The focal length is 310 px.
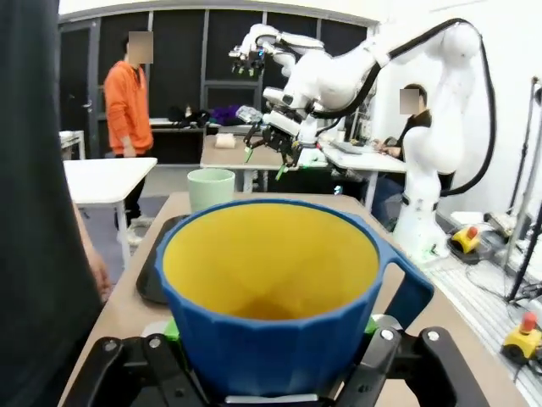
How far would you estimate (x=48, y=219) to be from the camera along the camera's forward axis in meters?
0.33

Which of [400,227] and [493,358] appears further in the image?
[400,227]

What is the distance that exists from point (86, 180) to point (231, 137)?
4.219ft

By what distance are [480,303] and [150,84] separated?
4.57 metres

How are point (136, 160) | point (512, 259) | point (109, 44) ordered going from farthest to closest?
point (109, 44) > point (136, 160) > point (512, 259)

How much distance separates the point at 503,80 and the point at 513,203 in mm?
1355

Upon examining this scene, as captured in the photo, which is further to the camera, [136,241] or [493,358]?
[136,241]

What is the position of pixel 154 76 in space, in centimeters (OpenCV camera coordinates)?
(-168.9, -191.3, 396.8)

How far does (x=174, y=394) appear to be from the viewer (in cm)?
7.2

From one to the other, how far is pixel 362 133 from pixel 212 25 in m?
2.66

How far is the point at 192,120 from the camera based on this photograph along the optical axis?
3776 millimetres

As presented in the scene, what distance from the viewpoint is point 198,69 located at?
4014 millimetres

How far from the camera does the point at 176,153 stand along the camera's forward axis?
4.18 m

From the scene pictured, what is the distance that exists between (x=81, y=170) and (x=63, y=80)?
371.8cm

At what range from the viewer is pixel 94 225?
2369 millimetres

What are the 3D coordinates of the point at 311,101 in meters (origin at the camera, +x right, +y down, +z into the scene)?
(0.100, -0.263, 0.720)

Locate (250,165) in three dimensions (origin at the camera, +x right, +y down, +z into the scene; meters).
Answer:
(-0.116, -0.241, 1.725)

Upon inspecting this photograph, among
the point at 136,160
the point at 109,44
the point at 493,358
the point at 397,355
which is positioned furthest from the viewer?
the point at 109,44

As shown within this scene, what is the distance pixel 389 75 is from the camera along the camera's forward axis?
12.349 feet

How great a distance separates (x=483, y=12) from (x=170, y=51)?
3.92m

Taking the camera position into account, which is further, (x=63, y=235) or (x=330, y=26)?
(x=330, y=26)

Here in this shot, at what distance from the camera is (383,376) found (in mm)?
77

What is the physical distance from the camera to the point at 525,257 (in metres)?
0.56
